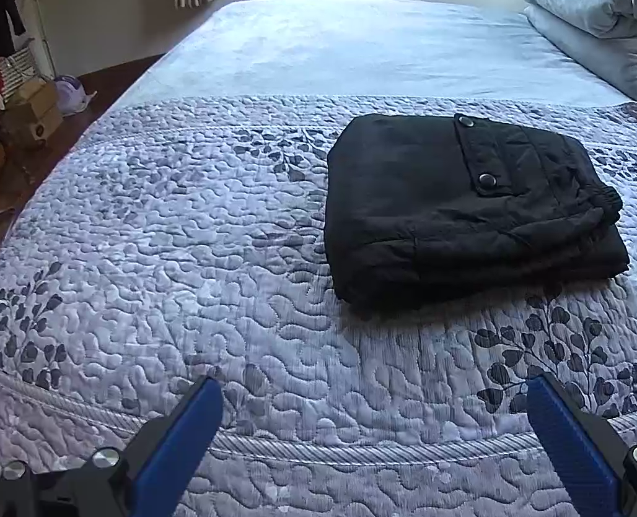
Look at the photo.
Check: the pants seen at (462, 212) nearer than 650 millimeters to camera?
yep
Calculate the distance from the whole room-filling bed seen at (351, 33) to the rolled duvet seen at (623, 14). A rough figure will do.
792 millimeters
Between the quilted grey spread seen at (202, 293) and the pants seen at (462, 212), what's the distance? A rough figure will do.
269 millimeters
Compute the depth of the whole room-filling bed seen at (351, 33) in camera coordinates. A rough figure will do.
968 millimeters
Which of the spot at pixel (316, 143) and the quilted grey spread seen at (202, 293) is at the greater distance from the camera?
the spot at pixel (316, 143)
